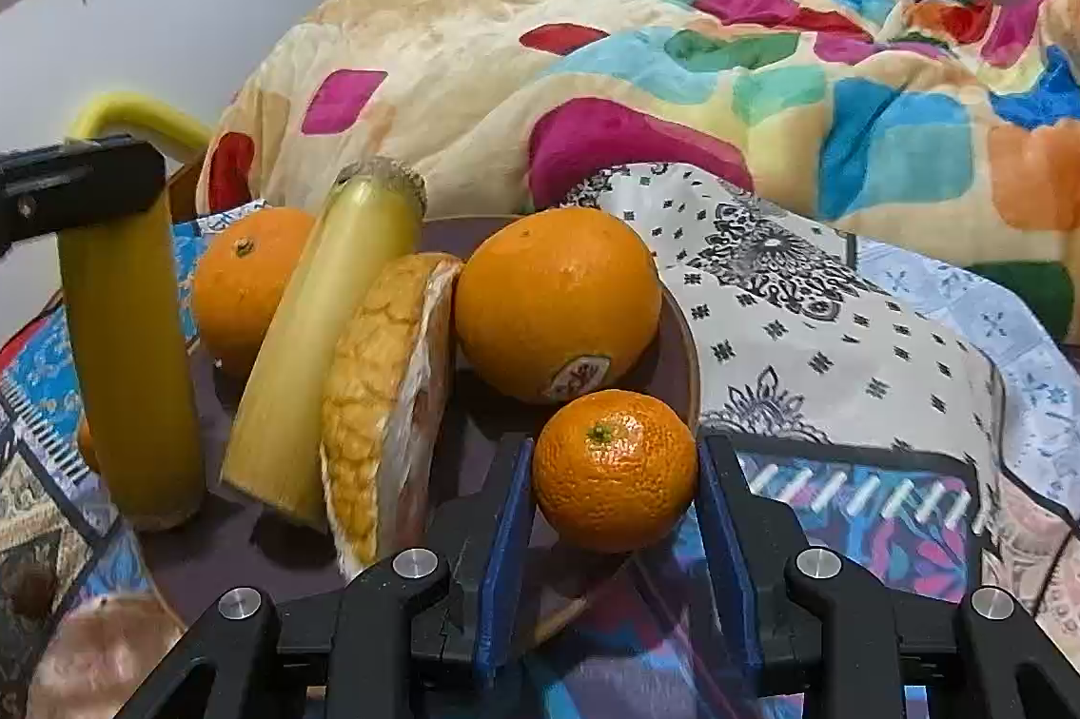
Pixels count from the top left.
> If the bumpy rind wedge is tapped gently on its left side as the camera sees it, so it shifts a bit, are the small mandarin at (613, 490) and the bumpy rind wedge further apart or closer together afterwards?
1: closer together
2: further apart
1
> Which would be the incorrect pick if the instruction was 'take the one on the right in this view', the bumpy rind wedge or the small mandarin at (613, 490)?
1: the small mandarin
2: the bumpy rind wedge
2
